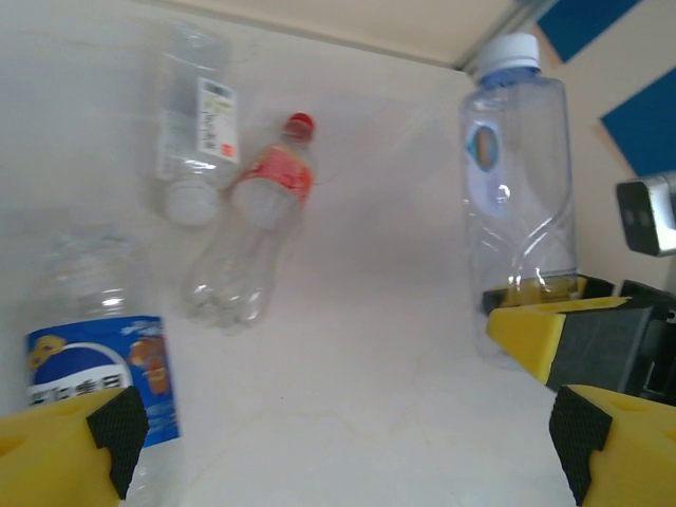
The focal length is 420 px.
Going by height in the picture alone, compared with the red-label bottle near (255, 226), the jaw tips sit lower.
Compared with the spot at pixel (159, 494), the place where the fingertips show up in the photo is higher.
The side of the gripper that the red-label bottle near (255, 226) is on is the left.
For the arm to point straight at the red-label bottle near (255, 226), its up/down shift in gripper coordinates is 7.0 centimetres down.
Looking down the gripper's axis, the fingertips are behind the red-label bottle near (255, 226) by 28.2 centimetres.
